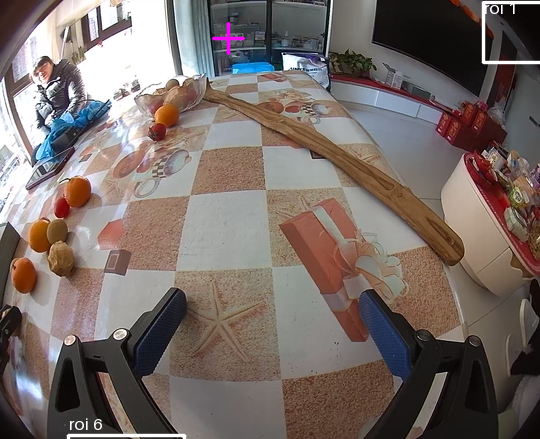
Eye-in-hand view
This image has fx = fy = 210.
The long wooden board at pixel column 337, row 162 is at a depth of 0.171 meters.
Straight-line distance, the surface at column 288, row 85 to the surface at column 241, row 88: 0.089 meters.
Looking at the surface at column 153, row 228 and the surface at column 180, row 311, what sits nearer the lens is the surface at column 180, row 311.
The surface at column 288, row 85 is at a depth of 0.321 meters.
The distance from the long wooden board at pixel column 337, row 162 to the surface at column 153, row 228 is 0.162 meters.
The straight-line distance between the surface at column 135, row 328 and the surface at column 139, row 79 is 1.360 meters.
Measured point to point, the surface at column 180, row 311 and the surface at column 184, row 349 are 0.022 meters apart.
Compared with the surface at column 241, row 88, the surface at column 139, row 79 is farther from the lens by 0.447 meters.
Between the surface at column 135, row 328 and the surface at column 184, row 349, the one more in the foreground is the surface at column 135, row 328.
